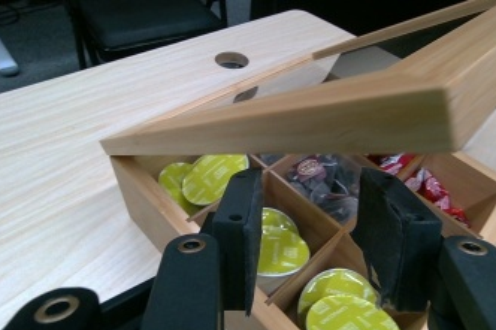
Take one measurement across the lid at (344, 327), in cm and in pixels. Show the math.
True size ≈ 5.2 cm
Opposite edges: (307, 327), (396, 327)
Size in the image = 396 − 307 = 89 px
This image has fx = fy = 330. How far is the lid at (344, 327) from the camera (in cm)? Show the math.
Depth = focal length × true size / size in the image = 330 × 5.2 / 89 = 19.3 cm
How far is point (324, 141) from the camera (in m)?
0.075
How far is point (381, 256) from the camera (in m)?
0.087
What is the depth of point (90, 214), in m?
0.276
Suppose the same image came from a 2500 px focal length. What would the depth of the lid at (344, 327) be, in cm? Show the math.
Depth = focal length × true size / size in the image = 2500 × 5.2 / 89 = 146.1 cm
